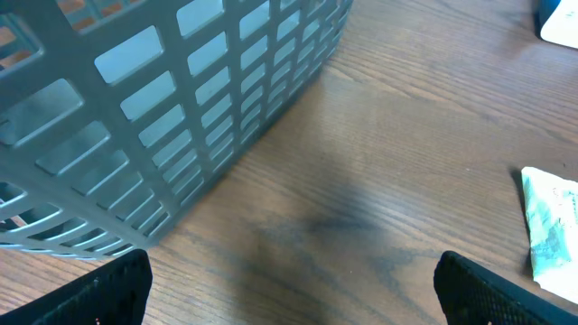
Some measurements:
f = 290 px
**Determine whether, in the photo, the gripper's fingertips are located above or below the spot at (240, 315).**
Above

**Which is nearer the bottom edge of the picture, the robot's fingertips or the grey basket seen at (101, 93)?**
The robot's fingertips

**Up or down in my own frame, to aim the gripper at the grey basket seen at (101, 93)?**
up

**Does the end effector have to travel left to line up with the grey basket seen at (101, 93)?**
Yes

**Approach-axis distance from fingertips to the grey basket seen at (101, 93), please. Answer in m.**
0.036

